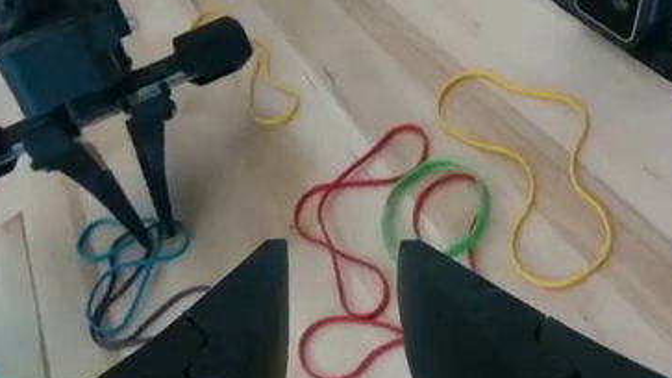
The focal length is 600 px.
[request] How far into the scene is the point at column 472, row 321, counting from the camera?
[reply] Roughly 7.6 centimeters
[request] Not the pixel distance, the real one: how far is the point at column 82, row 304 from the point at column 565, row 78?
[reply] Roughly 30.2 centimeters
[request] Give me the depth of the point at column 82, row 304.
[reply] Roughly 34.6 centimeters
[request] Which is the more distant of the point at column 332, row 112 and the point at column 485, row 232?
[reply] The point at column 332, row 112
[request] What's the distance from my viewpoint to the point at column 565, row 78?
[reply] Roughly 33.2 centimeters
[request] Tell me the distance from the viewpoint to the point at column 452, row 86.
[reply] Roughly 35.1 centimeters
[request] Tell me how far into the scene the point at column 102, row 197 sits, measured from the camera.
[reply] Roughly 32.8 centimeters
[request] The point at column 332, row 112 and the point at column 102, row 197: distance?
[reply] Roughly 14.4 centimeters
